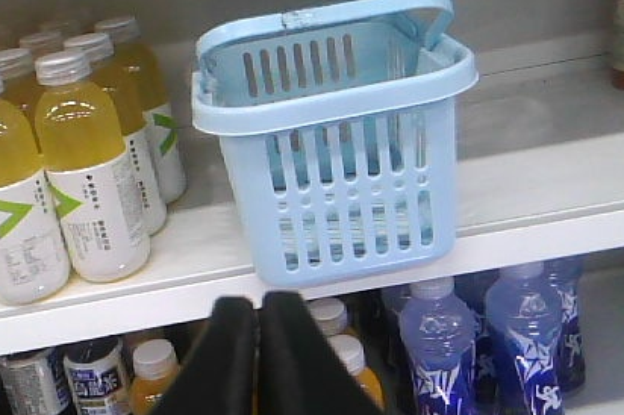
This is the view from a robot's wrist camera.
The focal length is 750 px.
The estimated depth of the basket seen at (326, 102) from the camera is 47.5 centimetres.
From the hand's current position, the basket seen at (326, 102) is to the right.
